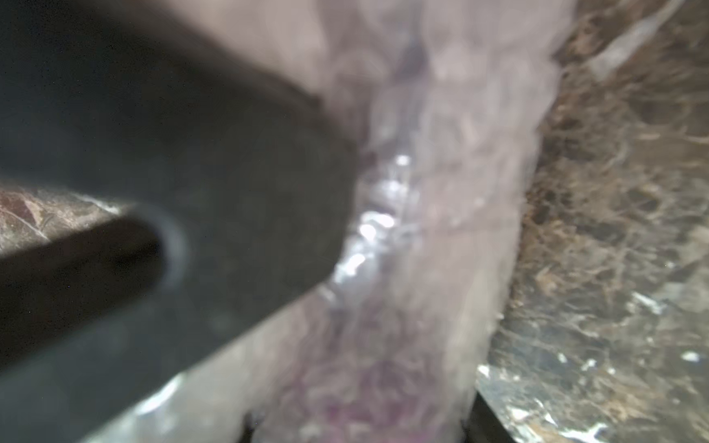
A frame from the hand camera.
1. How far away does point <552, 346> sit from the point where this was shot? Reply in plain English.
In this image, the depth of point <552, 346> is roughly 9 centimeters.
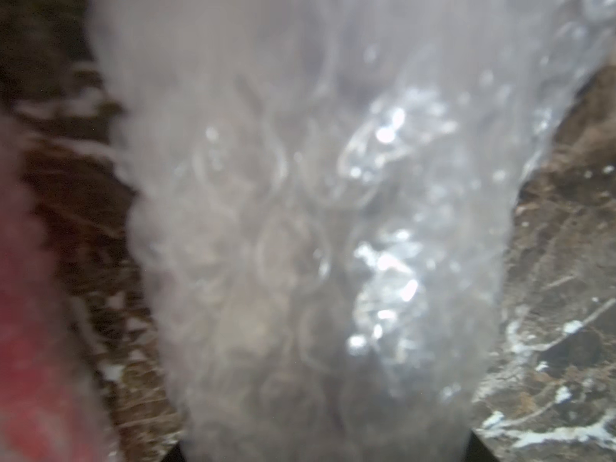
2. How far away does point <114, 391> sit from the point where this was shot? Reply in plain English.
In this image, the depth of point <114, 391> is roughly 11 centimeters.
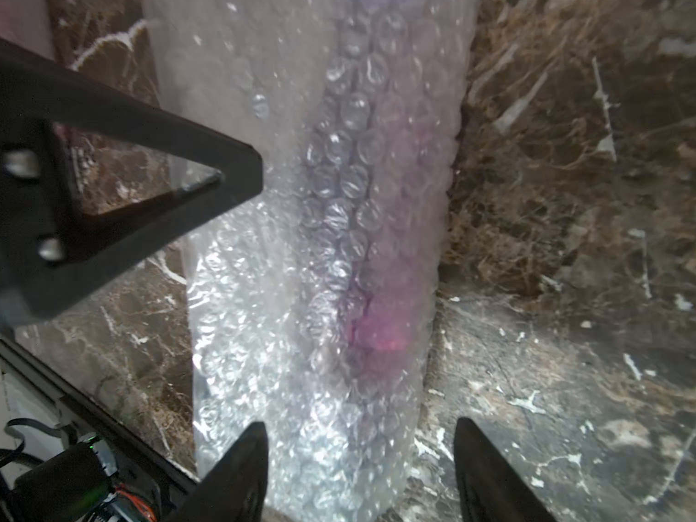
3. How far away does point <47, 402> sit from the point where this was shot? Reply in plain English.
In this image, the depth of point <47, 402> is roughly 42 centimeters.
